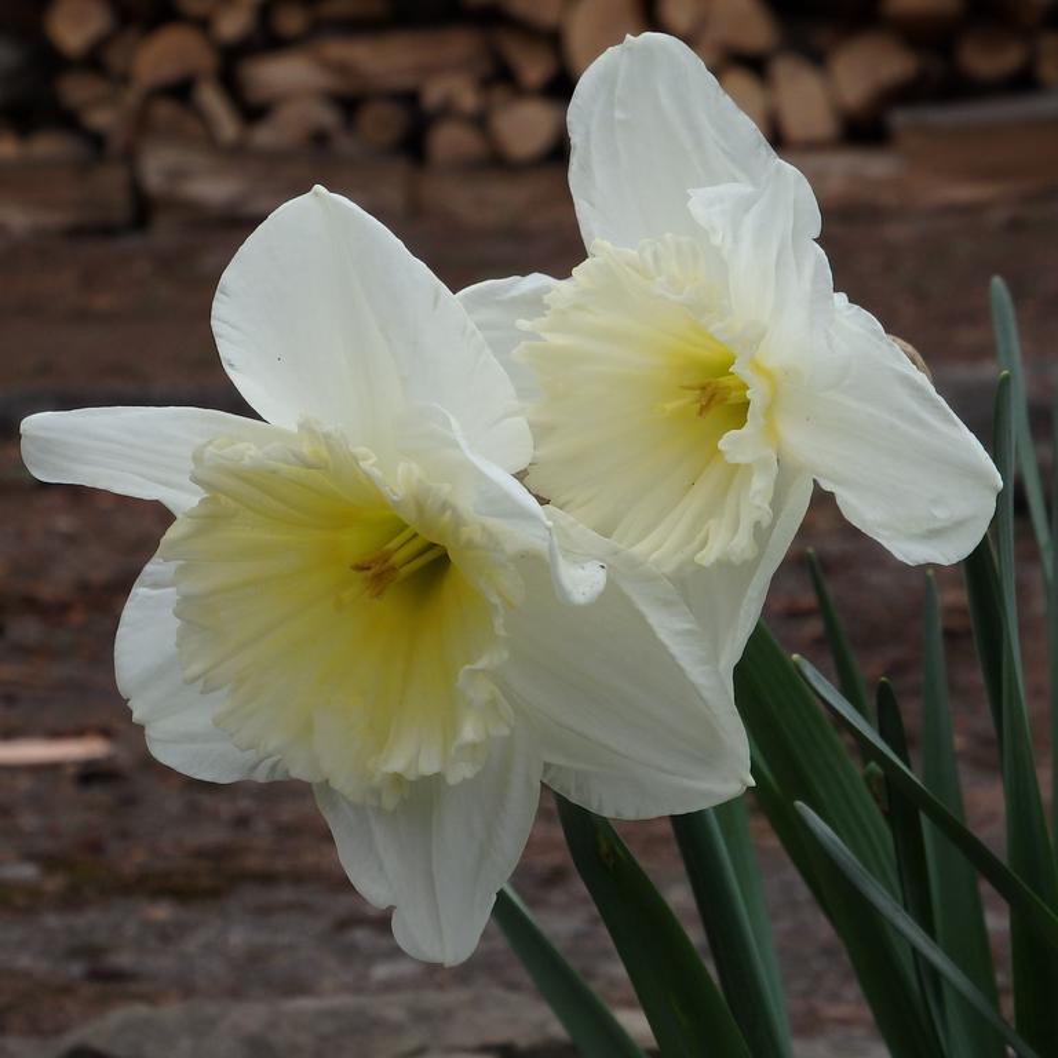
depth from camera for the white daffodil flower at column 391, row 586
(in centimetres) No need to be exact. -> 33
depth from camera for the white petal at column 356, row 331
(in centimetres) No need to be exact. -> 32
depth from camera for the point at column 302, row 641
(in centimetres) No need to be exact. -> 33
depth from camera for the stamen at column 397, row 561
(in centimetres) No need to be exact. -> 32
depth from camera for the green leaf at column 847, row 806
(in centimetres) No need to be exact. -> 40
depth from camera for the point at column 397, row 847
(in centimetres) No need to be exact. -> 33
